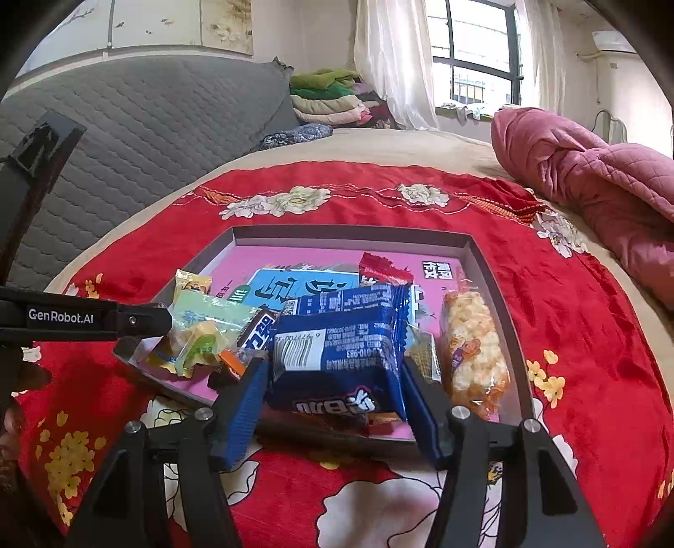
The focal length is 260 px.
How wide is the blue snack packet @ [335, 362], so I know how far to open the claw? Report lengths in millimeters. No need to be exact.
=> 52
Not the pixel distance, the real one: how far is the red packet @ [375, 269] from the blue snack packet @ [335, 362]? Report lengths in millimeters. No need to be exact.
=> 94
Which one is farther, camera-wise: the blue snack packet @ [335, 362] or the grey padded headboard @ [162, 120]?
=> grey padded headboard
